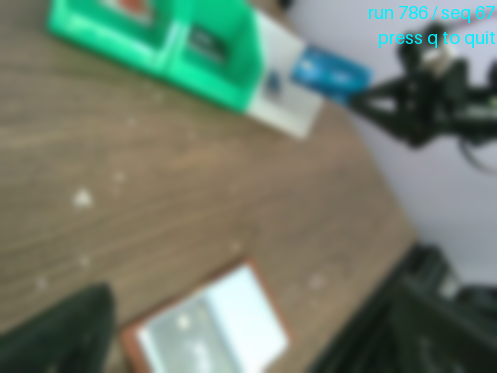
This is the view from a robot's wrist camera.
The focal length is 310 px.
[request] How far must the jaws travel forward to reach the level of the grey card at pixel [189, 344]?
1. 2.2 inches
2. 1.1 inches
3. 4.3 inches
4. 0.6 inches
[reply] 3
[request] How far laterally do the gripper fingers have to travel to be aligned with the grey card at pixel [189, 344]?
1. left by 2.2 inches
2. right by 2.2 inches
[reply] 1
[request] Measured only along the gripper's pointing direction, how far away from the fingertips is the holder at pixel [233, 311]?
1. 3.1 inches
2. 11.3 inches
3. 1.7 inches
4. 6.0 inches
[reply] 4
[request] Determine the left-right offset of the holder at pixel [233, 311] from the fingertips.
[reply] Left by 0.7 inches
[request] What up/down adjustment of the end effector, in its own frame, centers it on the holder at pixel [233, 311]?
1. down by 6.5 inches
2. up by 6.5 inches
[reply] 1
